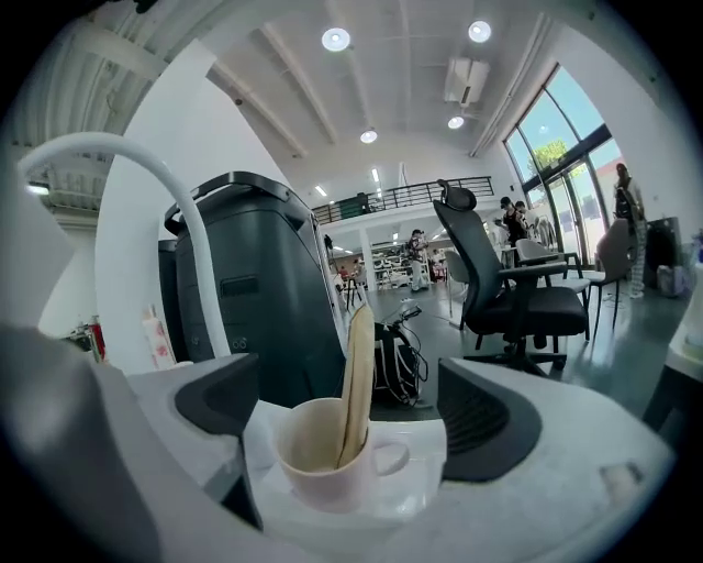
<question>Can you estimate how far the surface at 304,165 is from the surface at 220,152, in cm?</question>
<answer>~458.3 centimeters.</answer>
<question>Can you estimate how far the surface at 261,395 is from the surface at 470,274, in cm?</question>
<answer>~90.6 centimeters.</answer>
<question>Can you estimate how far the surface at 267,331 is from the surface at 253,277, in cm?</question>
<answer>~14.7 centimeters.</answer>
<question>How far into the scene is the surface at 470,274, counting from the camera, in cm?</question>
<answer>~64.4 centimeters.</answer>
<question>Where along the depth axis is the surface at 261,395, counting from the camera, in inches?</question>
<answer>~15.4 inches.</answer>
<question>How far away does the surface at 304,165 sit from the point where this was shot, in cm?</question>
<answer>~517.8 centimeters.</answer>
